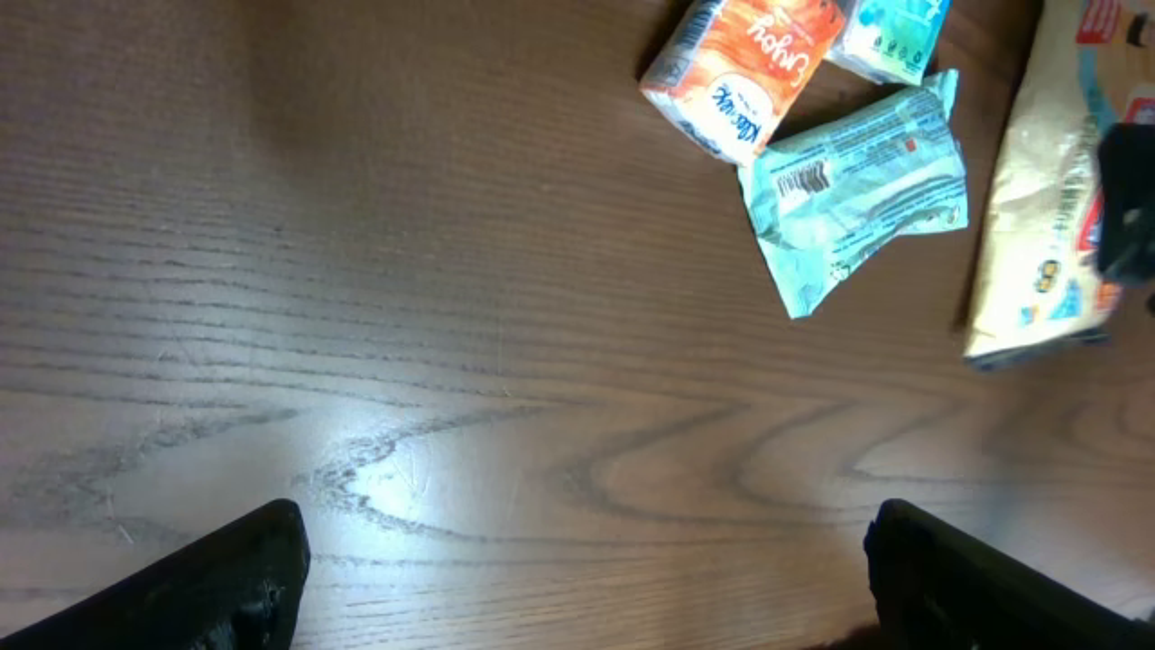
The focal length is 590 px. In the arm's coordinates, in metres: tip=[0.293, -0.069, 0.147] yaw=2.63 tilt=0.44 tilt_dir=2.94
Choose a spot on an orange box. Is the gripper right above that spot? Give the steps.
Orange box: pixel (731, 71)
Spot straight below the gripper: (417, 293)
Offset right in the picture ≈ 0.116 m
Offset up in the picture ≈ 0.083 m
Picture right, in the arm's axes = (cos(yaw), sin(yaw)) = (cos(2.63), sin(2.63)) = (-0.872, 0.490)
Picture up, in the arm's axes = (-sin(yaw), cos(yaw)) = (-0.490, -0.872)
Move = offset right · picture right + offset up · picture up = 0.116 · (-0.872, 0.490) + 0.083 · (-0.490, -0.872) = (-0.142, -0.016) m
Goal = tip + move = (0.293, -0.069) + (-0.142, -0.016) = (0.151, -0.085) m
Length of the move = √((-0.142)² + (-0.016)²) = 0.143 m
Lined up (within 0.02 m)? 0.143 ≥ 0.02, so no
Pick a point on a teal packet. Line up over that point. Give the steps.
Teal packet: pixel (856, 183)
Spot straight below the gripper: (417, 293)
Offset right in the picture ≈ 0.189 m
Offset up in the picture ≈ 0.041 m
Picture right, in the arm's axes = (cos(yaw), sin(yaw)) = (cos(2.63), sin(2.63)) = (-0.872, 0.490)
Picture up, in the arm's axes = (-sin(yaw), cos(yaw)) = (-0.490, -0.872)
Move = offset right · picture right + offset up · picture up = 0.189 · (-0.872, 0.490) + 0.041 · (-0.490, -0.872) = (-0.185, 0.057) m
Goal = tip + move = (0.293, -0.069) + (-0.185, 0.057) = (0.108, -0.012) m
Length of the move = √((-0.185)² + 0.057²) = 0.194 m
Lined up before moving (within 0.02 m)? 0.194 ≥ 0.02, so no
